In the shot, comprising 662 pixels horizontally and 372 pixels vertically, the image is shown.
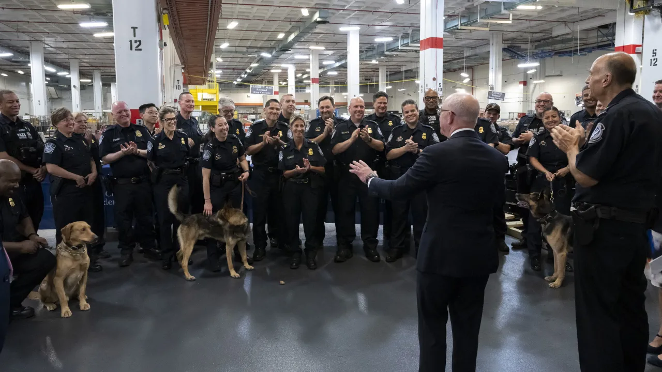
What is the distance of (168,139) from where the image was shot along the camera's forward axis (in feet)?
15.8

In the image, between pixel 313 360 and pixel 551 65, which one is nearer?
pixel 313 360

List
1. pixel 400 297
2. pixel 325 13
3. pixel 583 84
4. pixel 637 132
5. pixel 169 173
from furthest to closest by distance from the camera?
pixel 583 84 → pixel 325 13 → pixel 169 173 → pixel 400 297 → pixel 637 132

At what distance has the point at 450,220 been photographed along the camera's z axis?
2197mm

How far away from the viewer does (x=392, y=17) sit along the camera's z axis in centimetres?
1602

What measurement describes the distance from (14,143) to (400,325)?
4.15m

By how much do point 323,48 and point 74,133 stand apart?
18.3 metres

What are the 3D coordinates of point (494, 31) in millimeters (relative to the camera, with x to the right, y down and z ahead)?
(7169, -6784, 19297)

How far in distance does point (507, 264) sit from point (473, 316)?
9.85 ft

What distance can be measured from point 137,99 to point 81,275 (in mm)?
2931

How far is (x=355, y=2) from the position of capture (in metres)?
13.9

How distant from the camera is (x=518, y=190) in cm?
553

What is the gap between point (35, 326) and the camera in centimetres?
356

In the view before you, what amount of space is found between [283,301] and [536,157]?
125 inches

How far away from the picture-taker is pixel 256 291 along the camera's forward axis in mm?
4324

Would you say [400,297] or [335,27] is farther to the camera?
[335,27]

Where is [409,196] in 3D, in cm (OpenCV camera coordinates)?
(40, 5, 226)

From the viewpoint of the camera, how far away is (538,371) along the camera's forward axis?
9.28 ft

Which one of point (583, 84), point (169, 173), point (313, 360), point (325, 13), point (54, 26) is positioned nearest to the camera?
point (313, 360)

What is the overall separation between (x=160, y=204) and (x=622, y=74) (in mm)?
4367

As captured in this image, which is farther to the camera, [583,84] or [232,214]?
[583,84]

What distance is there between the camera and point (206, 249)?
18.9ft

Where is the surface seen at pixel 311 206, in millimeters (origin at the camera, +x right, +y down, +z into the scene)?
(-223, 229, 4941)
